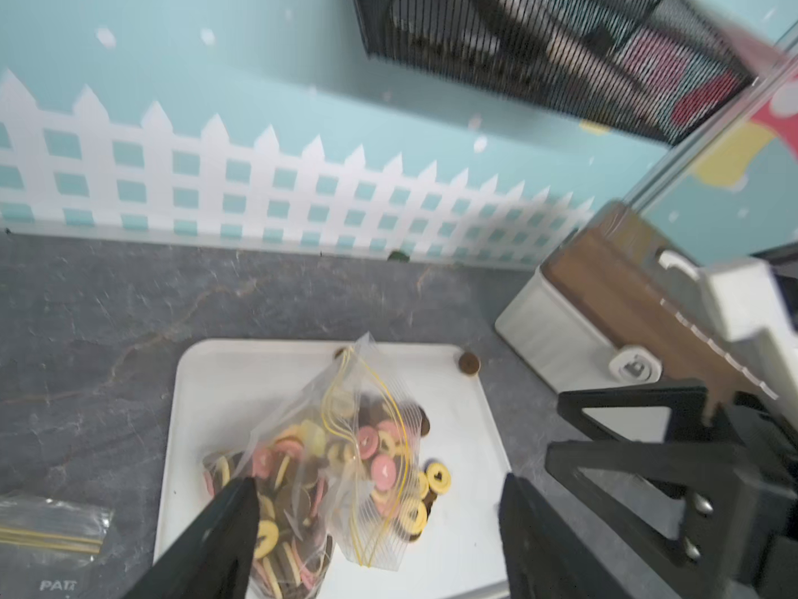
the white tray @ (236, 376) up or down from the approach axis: down
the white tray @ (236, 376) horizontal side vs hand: left
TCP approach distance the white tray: 27.1 centimetres
